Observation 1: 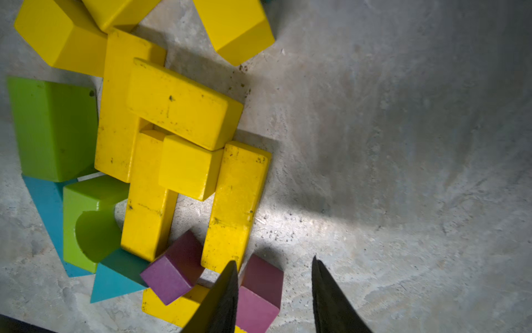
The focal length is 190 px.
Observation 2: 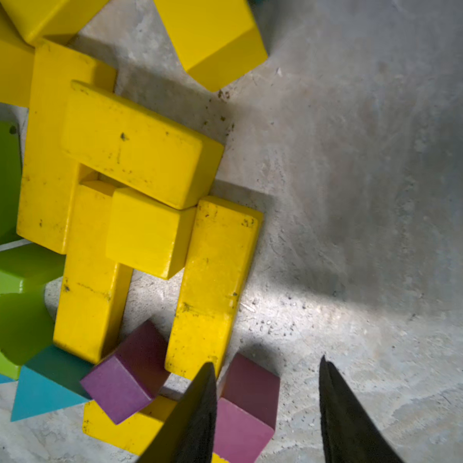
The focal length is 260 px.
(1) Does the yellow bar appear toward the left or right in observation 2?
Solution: Left.
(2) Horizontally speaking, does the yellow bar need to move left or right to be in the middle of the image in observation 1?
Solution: Right.
